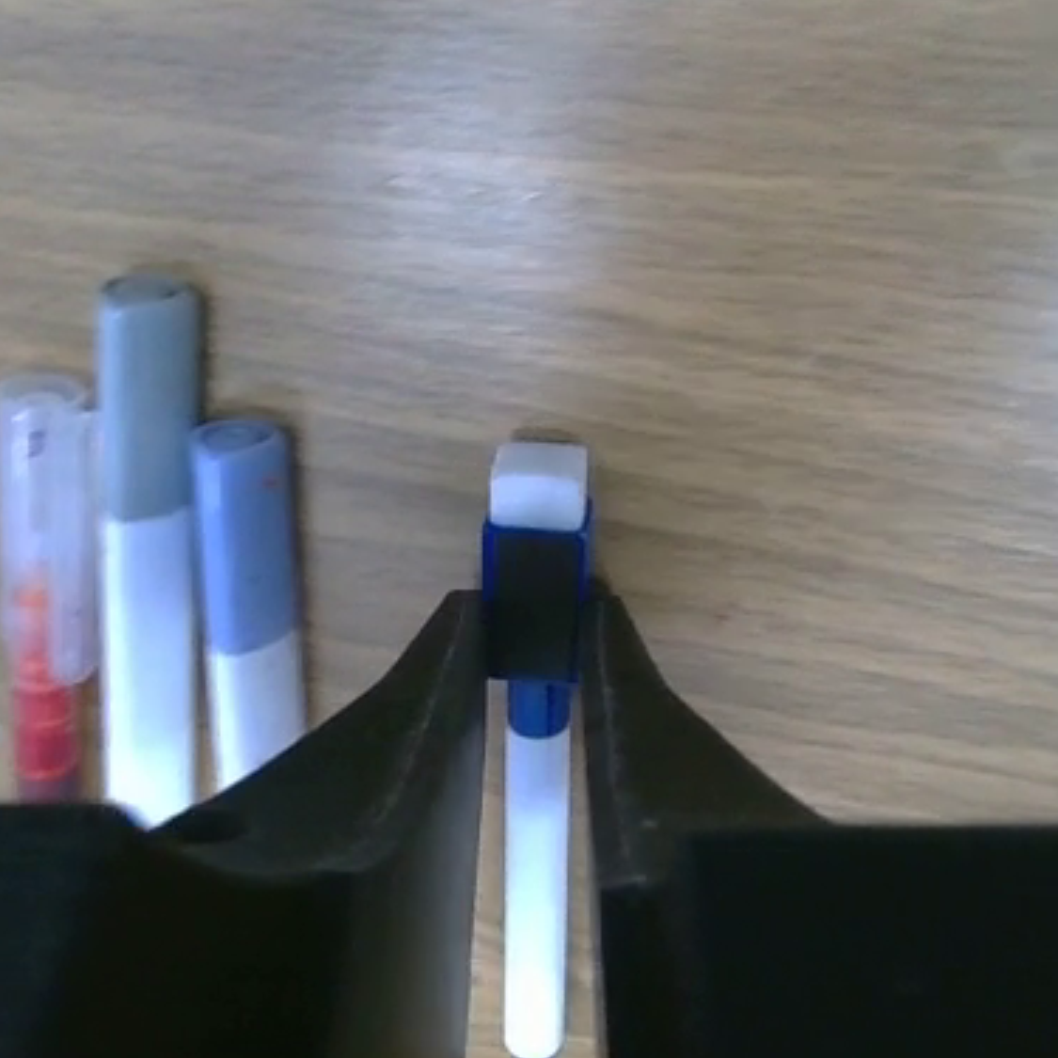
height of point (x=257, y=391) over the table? 0.000m
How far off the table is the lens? 0.129m
